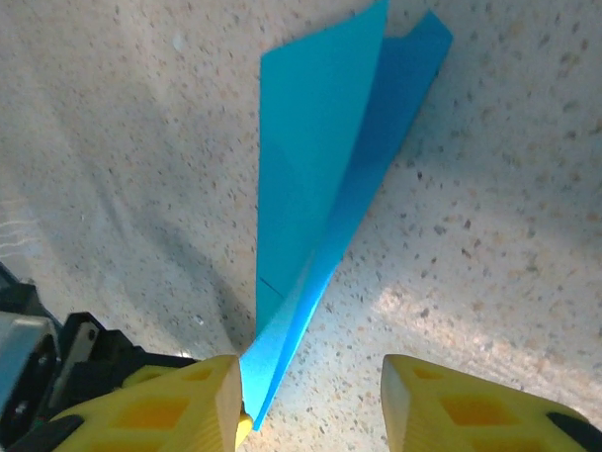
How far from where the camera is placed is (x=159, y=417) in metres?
0.073

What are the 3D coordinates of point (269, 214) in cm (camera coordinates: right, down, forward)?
(-1.5, -0.6, 18.9)

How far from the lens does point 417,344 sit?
15.5cm

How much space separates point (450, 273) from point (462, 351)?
0.031m

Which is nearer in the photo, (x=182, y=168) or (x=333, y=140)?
(x=333, y=140)

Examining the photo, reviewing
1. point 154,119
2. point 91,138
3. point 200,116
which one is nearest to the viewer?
point 200,116

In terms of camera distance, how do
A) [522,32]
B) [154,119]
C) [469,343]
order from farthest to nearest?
[154,119]
[469,343]
[522,32]

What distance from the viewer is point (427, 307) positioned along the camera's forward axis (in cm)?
14.9

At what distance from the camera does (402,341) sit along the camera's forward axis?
159 millimetres

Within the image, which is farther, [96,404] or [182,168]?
[182,168]

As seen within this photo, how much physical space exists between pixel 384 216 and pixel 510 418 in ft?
0.321

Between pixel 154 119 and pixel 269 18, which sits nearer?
pixel 269 18

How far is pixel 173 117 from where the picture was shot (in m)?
0.225

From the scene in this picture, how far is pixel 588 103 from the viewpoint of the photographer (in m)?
0.108

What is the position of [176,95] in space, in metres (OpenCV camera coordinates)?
(-0.070, -0.074, 0.219)

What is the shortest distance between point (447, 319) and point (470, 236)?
34mm

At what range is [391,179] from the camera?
0.488 ft

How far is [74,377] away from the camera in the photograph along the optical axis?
0.185 metres

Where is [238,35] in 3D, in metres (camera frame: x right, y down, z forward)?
(-0.029, -0.090, 0.183)

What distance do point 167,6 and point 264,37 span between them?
0.248 ft

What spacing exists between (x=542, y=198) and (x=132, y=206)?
0.806 feet

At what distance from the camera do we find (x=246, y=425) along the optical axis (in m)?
0.187

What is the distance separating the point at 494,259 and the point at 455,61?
2.66 inches
